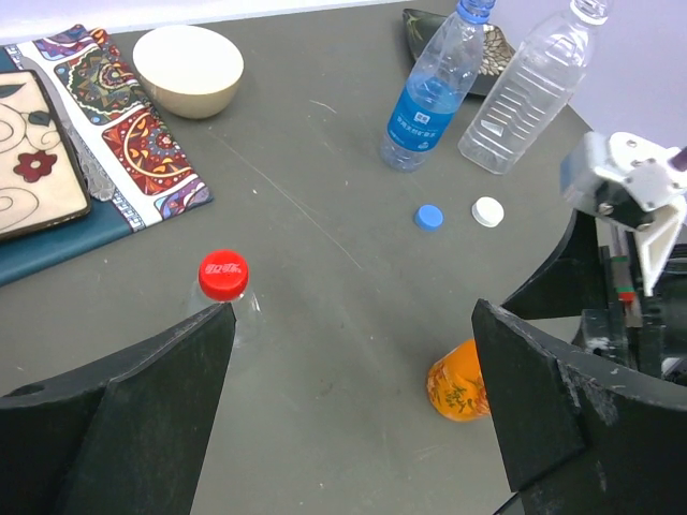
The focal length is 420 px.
(1) In the direction the gripper is pointing, would moving 16 centimetres leave the fingertips short of the blue cap near (427, 217)?
Solution: yes
(2) Lateral avoidance of the blue cap near (427, 217): which direction should the gripper move?
Solution: left
(3) To line the gripper up with the orange bottle near (456, 391) along the image's horizontal axis, should it move left or right?
Solution: right
(4) In the image, going from the blue cap near (427, 217) to the orange bottle near (456, 391), is the direction up or down?
Solution: down
